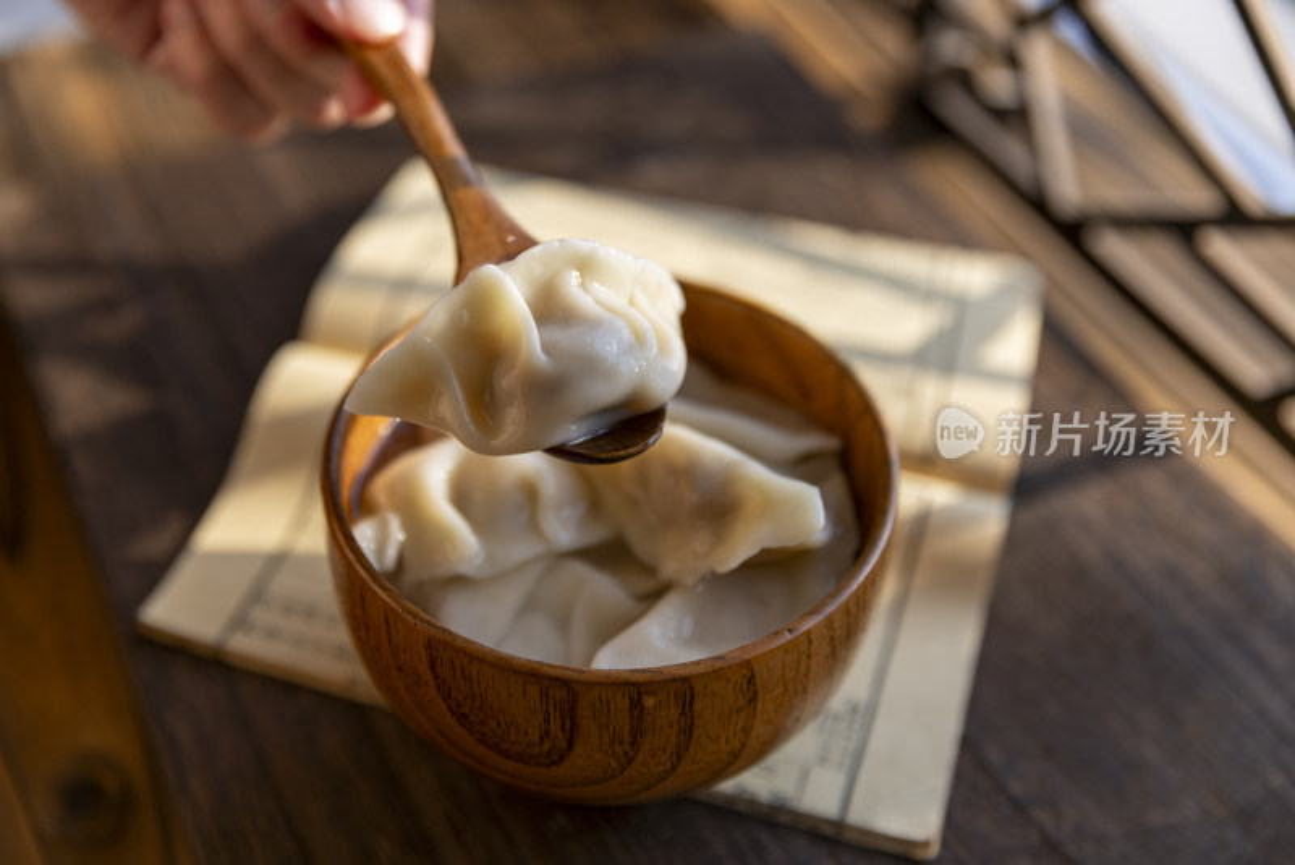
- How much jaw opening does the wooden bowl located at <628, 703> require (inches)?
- My estimate is 3.9in.
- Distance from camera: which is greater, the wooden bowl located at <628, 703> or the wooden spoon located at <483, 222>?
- The wooden spoon is the more distant one.
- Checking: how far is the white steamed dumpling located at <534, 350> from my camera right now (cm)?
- 35.7cm from the camera.
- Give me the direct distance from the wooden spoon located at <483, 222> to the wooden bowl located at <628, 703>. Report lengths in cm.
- Straight line: 12.1cm.
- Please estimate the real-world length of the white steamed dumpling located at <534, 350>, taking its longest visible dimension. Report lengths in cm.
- Best guess, 6.7cm.
